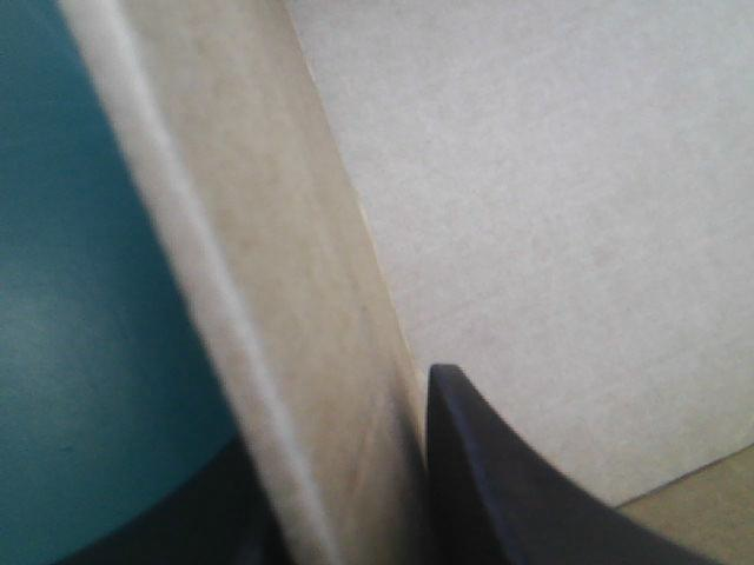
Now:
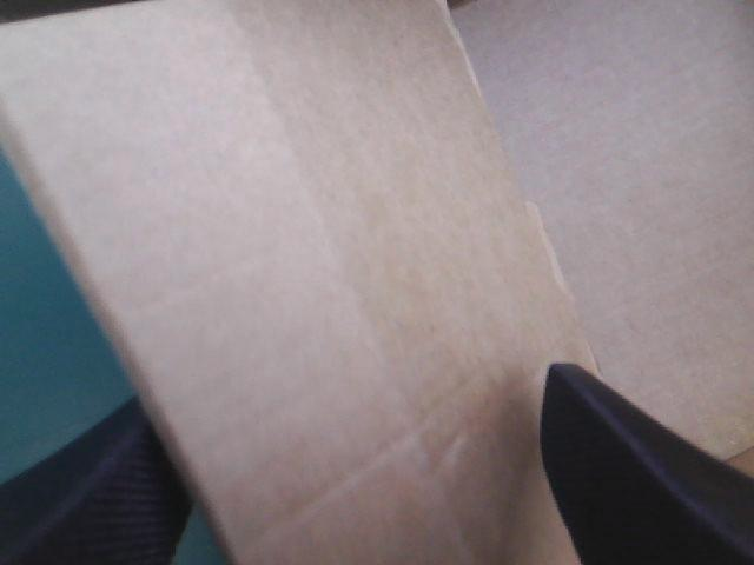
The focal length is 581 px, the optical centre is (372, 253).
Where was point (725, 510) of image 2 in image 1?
on the gripper
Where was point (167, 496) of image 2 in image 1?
on the gripper
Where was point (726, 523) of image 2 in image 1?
on the gripper
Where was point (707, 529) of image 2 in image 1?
on the gripper
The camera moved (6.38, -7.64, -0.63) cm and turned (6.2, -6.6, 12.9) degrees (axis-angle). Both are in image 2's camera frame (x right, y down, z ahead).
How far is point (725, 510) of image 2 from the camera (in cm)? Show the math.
In image 1: it moves with the camera, so can't triangulate
Depth by eye ≈ 6.8 cm
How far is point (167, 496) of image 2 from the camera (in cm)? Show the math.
In image 1: it moves with the camera, so can't triangulate
Depth by eye ≈ 10.0 cm
